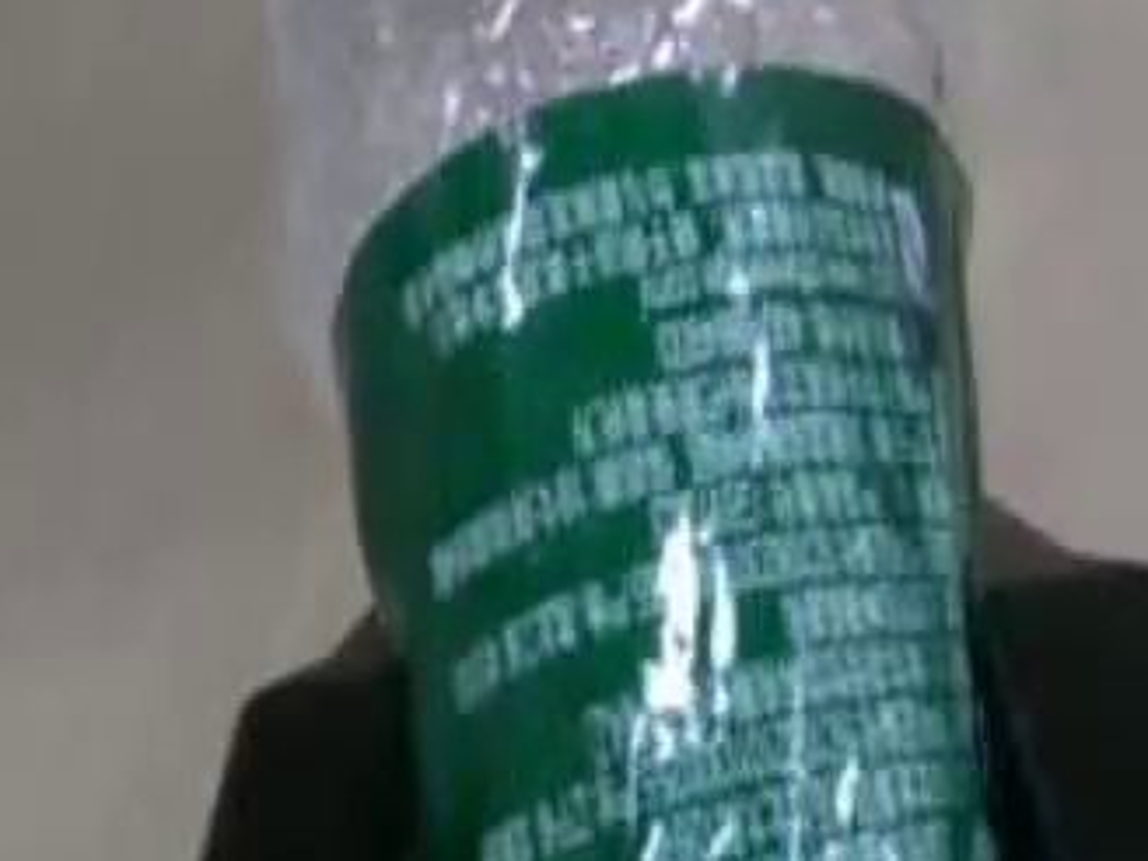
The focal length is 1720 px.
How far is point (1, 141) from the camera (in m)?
0.362
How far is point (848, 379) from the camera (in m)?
0.101
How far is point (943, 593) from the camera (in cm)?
10.1
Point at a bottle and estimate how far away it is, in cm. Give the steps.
Position in the image: (614, 82)
Edges: (375, 596), (966, 529)
Size in the image = √((966 - 375)² + (596 - 529)²) = 595 px
Actual size ≈ 3.6 cm
Distance from the camera = focal length × actual size / size in the image = 1720 × 3.6 / 595 = 10.4 cm
